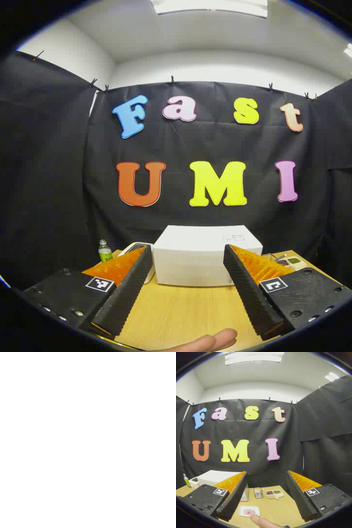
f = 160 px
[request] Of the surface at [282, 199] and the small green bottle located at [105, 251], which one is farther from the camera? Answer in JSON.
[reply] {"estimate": "surface at [282, 199]"}
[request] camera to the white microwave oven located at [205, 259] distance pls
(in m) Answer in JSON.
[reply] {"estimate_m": 0.463}
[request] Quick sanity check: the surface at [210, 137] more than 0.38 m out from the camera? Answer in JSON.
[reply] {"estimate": true}
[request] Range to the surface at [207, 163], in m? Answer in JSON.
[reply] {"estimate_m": 0.908}
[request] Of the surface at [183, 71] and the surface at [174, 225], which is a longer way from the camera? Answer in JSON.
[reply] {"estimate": "surface at [183, 71]"}
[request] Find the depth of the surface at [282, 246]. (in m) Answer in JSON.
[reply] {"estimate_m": 0.750}
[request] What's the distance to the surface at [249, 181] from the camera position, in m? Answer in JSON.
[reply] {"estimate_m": 0.854}
